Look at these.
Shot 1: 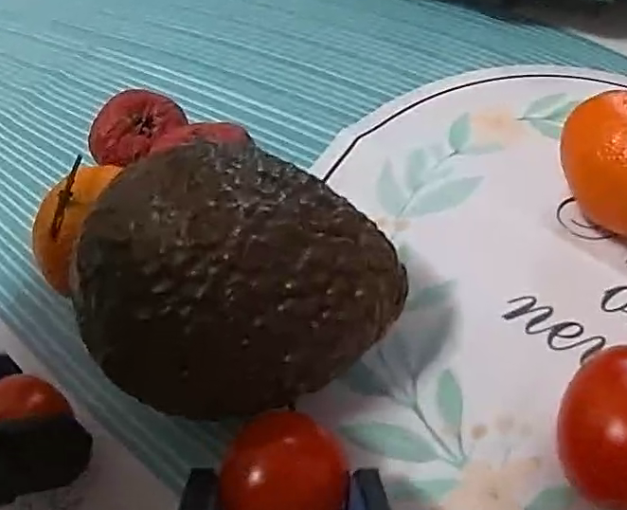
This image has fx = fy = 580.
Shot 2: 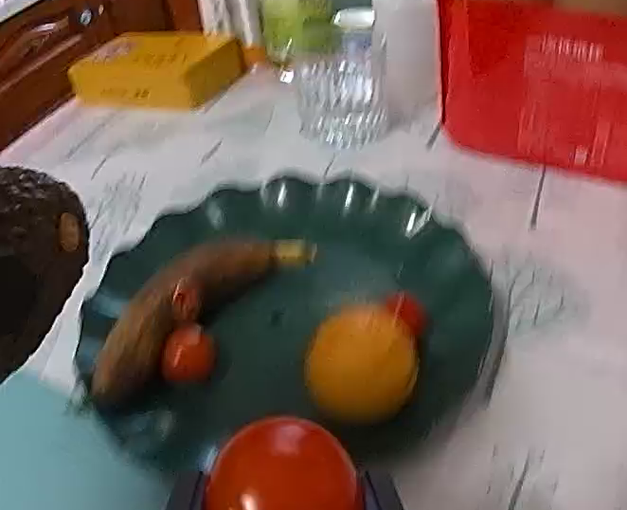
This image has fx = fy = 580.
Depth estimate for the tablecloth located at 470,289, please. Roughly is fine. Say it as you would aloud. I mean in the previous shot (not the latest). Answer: fifteen centimetres
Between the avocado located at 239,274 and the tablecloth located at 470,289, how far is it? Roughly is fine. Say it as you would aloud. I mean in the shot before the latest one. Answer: eight centimetres
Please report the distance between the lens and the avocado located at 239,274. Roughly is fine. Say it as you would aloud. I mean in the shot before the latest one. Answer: ten centimetres
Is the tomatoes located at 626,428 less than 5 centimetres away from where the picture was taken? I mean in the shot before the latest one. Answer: no
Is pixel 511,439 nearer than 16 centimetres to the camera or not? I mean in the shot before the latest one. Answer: yes
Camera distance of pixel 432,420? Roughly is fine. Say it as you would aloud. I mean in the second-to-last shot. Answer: thirteen centimetres
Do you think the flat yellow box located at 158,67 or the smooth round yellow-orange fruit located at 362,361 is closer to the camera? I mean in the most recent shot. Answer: the smooth round yellow-orange fruit
